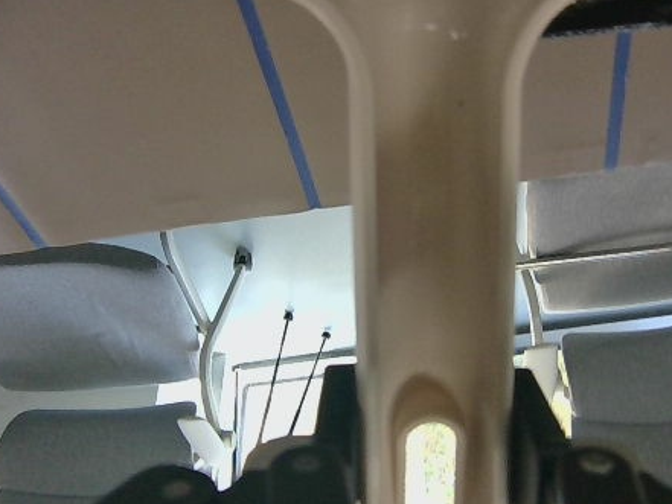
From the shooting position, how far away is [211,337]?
4.845 feet

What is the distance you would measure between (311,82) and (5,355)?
48.44 inches

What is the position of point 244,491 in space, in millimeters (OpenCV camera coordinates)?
(-14, 37, 110)

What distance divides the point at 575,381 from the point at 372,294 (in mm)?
1313

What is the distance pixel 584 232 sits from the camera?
1.19 metres

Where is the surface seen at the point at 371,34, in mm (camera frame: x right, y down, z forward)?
(7, -41, 132)

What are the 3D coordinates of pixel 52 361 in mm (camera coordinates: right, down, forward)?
(-588, 228, 1500)

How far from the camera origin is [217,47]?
0.47 metres

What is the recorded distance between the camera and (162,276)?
1.33 metres

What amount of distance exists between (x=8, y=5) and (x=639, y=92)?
16.47 inches

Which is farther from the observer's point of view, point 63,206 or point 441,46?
point 63,206

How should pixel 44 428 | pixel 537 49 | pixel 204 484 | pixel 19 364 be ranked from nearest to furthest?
pixel 204 484
pixel 537 49
pixel 19 364
pixel 44 428

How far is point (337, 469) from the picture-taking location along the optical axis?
0.350 ft

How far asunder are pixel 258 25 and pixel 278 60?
2.7 cm

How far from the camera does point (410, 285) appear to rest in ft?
0.44

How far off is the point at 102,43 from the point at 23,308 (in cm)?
103.8

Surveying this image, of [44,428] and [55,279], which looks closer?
[55,279]

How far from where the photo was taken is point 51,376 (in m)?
1.54

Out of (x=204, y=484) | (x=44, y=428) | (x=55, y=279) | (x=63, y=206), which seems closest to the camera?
(x=204, y=484)

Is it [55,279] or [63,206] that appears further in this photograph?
[55,279]

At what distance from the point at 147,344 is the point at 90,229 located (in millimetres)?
927

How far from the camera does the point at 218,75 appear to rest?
1.580 ft

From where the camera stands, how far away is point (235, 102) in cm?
49.8
